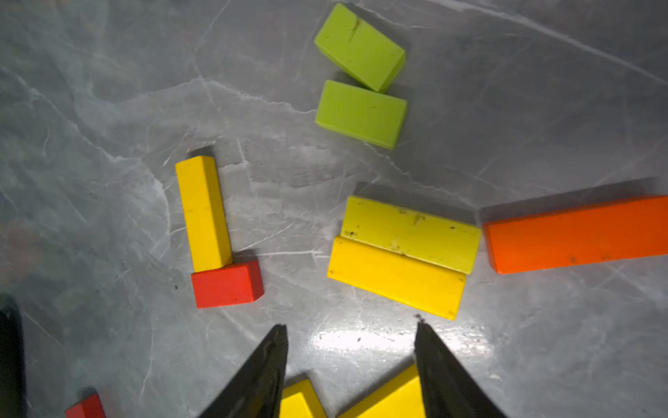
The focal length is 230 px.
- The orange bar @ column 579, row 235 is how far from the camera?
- Estimated at 5.3 inches.
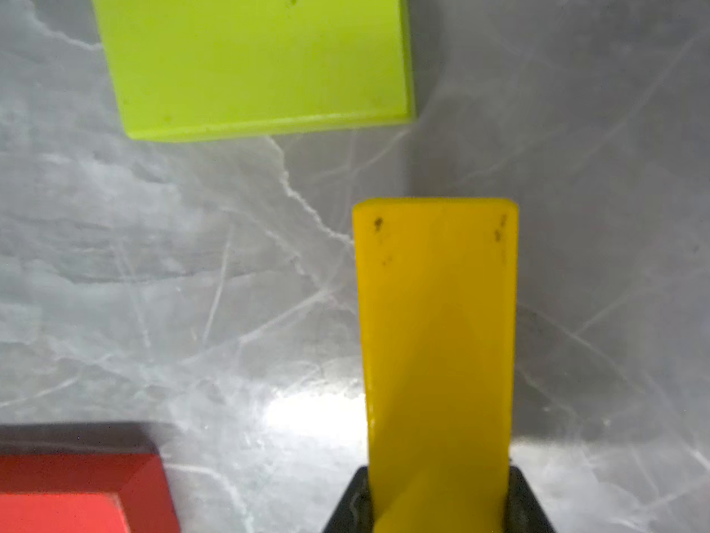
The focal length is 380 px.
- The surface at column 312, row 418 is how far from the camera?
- Estimated at 4.4 inches.
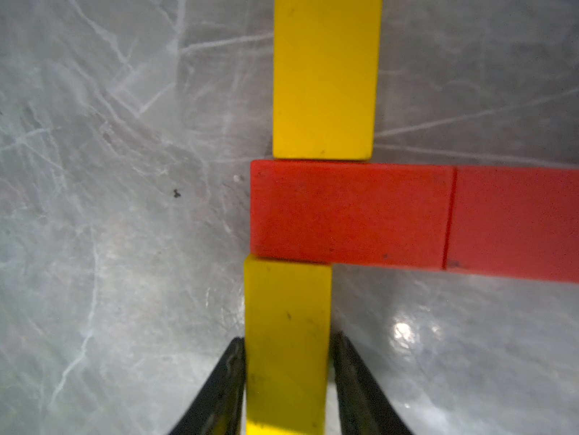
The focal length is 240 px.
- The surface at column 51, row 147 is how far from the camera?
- Estimated at 3.8 inches.
